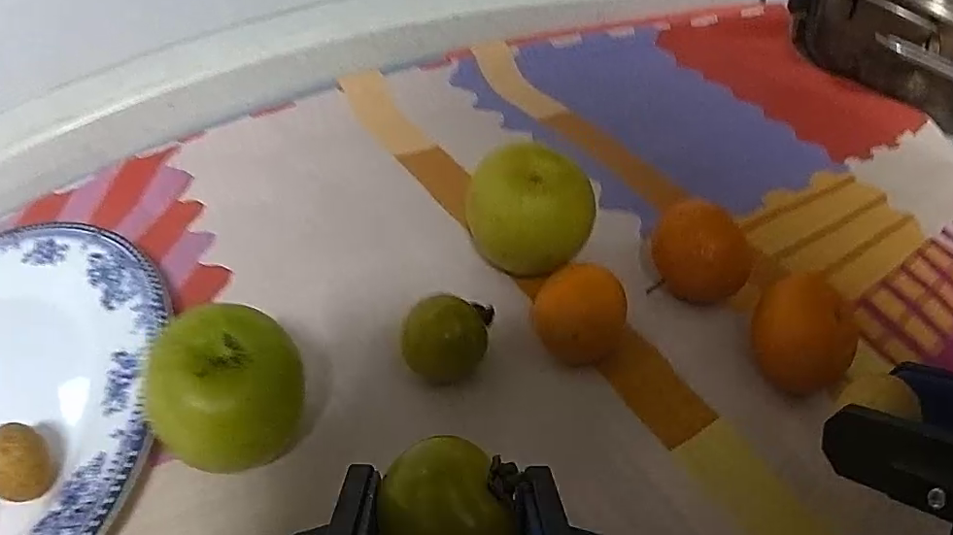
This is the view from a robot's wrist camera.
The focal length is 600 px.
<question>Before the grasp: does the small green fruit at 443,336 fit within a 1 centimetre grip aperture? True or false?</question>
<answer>false</answer>
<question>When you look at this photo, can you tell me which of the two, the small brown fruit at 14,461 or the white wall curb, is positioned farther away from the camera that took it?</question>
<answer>My answer is the white wall curb.</answer>
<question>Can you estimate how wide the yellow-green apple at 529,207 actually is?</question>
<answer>Something like 4.8 centimetres.</answer>
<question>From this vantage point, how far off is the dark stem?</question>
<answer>That's 10.9 centimetres.</answer>
